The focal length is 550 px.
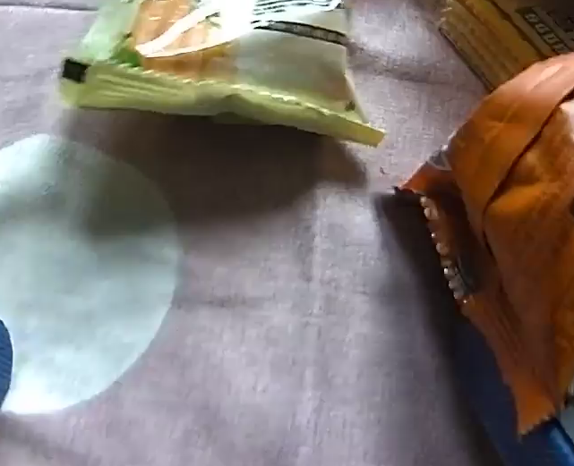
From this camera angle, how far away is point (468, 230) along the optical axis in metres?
0.120

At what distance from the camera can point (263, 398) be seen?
11.1cm

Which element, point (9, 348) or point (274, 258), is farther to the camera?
point (274, 258)

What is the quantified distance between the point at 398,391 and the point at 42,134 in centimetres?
10.8

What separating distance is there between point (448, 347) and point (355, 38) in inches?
3.87

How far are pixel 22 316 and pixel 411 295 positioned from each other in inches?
3.49

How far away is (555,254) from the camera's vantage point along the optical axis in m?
0.090

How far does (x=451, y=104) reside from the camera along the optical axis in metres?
0.157

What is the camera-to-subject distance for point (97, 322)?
0.114m

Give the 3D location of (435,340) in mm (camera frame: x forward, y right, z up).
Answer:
(122, 34, -25)

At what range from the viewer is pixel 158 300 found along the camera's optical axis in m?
0.118

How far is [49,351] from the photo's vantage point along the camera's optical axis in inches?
4.30

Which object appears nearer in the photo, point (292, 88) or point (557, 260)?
point (557, 260)

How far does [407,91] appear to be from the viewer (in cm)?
15.7

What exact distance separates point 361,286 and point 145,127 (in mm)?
68

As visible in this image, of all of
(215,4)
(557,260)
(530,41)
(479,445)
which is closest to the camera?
(557,260)

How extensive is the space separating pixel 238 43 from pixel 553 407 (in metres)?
0.106

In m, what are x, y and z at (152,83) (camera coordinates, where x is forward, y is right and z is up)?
(0.119, -0.030, 0.034)

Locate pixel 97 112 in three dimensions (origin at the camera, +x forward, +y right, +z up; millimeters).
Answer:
(139, -51, 32)

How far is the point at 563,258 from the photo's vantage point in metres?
0.089

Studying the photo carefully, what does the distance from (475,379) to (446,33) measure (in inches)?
4.52

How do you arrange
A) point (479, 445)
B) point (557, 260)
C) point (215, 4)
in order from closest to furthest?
point (557, 260)
point (479, 445)
point (215, 4)
